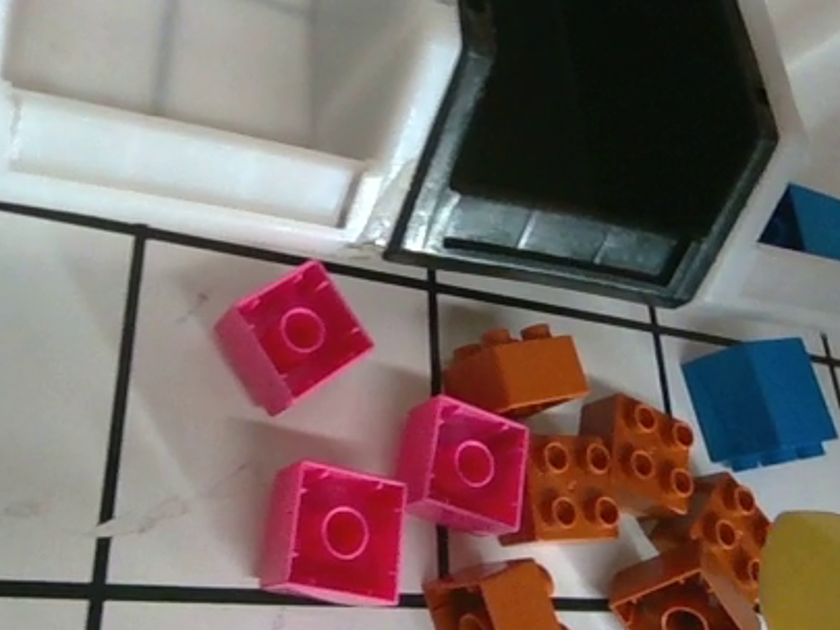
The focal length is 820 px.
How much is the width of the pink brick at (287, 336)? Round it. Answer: Approx. 4 cm
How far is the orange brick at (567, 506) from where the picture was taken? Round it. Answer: Approx. 24 cm
